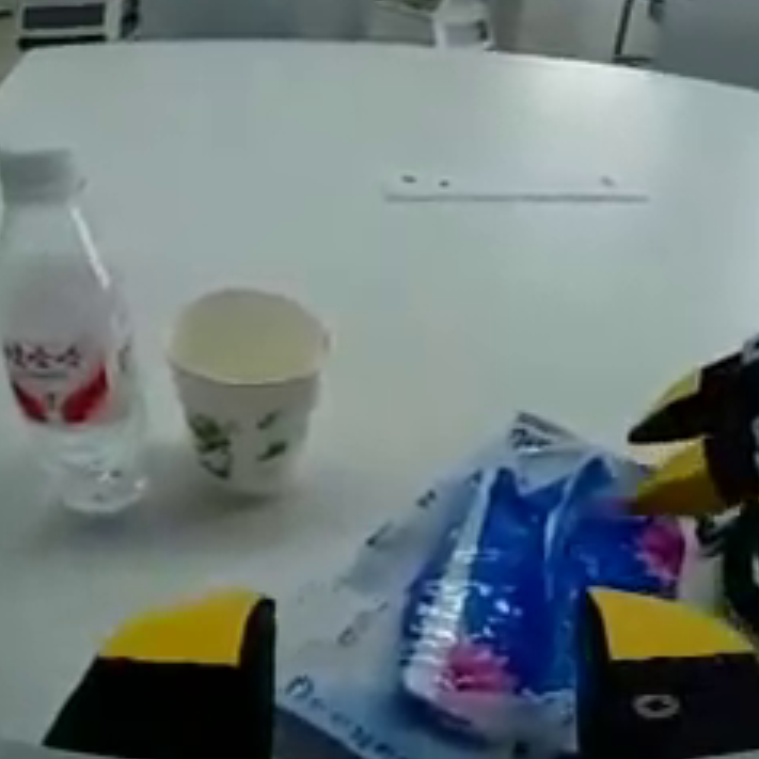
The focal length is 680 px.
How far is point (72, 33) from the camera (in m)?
2.239
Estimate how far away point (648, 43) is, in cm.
313.3
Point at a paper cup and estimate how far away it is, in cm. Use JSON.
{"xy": [248, 344], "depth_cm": 30.7}
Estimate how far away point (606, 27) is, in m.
3.573
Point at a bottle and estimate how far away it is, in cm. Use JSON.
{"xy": [56, 302], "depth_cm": 21.7}
